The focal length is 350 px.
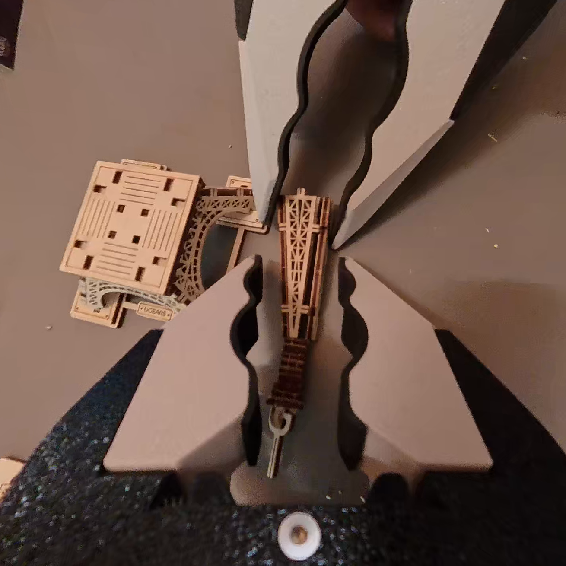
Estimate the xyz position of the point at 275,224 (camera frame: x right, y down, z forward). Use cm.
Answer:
(-0.3, -2.7, 16.6)

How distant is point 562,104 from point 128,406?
20.4cm

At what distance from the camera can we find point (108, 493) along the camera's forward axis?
5.9 centimetres

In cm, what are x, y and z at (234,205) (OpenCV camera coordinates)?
(-2.0, -3.4, 15.6)

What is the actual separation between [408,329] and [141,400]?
0.07 meters

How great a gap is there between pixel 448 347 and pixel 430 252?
0.07 metres

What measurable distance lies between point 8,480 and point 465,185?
245 millimetres

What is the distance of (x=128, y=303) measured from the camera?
0.17 meters

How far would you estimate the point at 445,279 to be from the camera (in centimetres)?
14.5

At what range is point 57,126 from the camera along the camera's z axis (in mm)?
205

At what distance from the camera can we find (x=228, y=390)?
77mm

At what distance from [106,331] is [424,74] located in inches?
6.62

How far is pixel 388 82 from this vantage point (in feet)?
0.56

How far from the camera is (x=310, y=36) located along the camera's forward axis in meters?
0.11

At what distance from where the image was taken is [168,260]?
13.0 cm

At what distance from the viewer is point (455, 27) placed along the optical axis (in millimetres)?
103

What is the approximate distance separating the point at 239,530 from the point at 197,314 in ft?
0.20

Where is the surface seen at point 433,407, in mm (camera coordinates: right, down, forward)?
(32, 26, 71)
